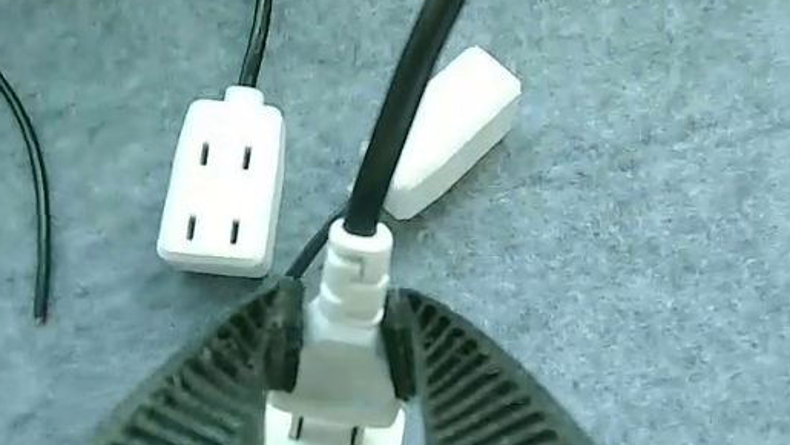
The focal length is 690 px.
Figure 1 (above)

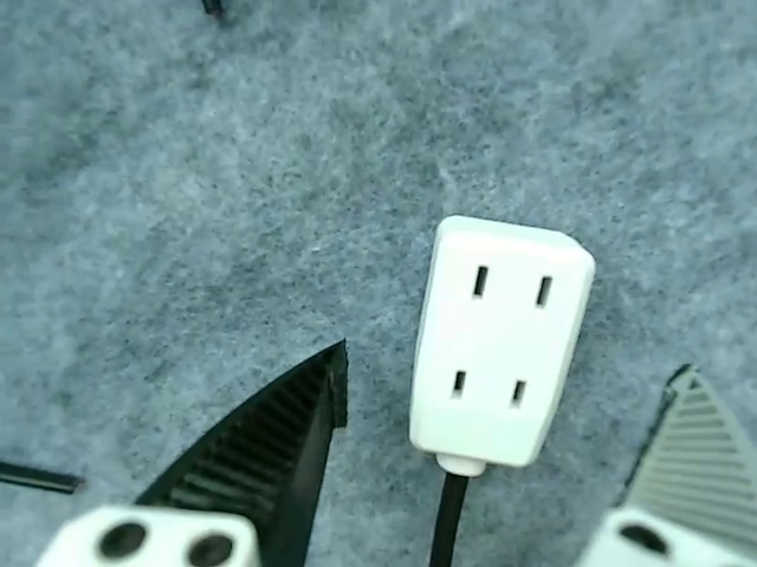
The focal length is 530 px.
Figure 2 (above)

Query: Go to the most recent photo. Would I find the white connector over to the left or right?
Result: right
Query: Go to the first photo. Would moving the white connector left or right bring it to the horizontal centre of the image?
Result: right
